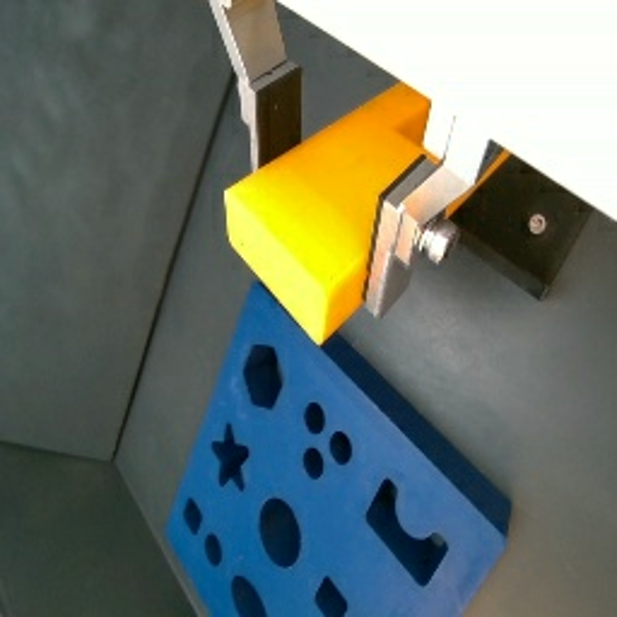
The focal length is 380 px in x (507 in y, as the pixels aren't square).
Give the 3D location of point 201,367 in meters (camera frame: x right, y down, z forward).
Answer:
(-0.113, 0.048, 0.428)

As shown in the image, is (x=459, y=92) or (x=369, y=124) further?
(x=369, y=124)

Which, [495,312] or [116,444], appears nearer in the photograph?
[495,312]

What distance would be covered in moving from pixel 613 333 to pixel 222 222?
0.340 metres

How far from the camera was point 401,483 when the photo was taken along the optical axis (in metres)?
0.255

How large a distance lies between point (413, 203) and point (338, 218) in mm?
36

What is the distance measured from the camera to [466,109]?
7.2cm

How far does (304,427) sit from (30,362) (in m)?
0.365

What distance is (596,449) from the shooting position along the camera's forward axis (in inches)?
9.37

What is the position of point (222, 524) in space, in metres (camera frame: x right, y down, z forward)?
(-0.072, 0.146, 0.344)

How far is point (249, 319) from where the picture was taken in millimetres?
325

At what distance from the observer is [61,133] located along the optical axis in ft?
1.241

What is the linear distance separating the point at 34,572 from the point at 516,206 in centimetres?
53.3

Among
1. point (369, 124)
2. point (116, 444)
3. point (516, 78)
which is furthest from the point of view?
point (116, 444)

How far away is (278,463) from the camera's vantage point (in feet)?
1.018

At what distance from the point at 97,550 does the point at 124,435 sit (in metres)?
0.110

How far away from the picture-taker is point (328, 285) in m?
0.123

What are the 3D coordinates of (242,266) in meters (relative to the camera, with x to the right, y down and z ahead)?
(-0.061, -0.035, 0.394)

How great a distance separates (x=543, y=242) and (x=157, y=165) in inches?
14.23

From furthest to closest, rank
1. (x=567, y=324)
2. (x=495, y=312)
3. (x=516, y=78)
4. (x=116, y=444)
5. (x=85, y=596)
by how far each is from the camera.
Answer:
(x=116, y=444) > (x=85, y=596) > (x=495, y=312) > (x=567, y=324) > (x=516, y=78)

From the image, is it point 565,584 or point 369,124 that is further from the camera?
point 565,584

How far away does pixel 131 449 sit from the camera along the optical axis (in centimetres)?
49.9

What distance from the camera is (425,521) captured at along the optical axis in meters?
0.247
